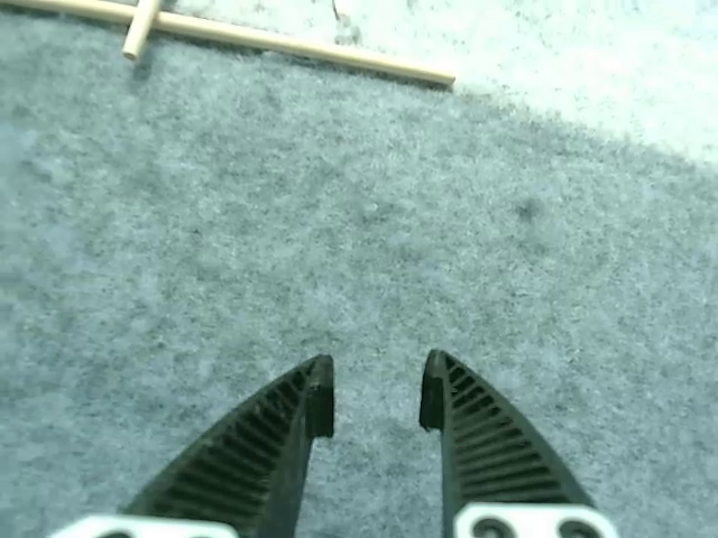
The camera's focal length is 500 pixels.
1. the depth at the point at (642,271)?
I'd estimate 18.5 centimeters.
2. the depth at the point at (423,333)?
I'd estimate 16.3 centimeters.
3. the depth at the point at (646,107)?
I'd estimate 20.7 centimeters.
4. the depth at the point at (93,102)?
I'd estimate 16.2 centimeters.
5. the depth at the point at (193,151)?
I'd estimate 16.5 centimeters.
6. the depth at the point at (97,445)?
I'd estimate 13.8 centimeters.
